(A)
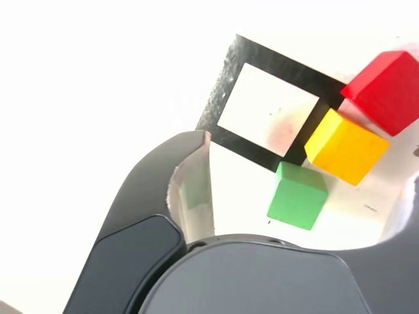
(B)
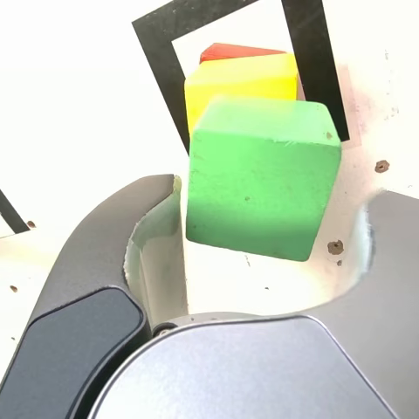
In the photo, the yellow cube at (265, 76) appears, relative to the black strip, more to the right.
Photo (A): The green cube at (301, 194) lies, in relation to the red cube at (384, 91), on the left side of it in the image.
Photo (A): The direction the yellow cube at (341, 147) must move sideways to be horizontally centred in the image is left.
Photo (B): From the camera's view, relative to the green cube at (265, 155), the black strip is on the left.
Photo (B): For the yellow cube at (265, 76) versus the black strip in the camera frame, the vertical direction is up.
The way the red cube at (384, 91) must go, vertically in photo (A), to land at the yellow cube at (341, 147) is down.
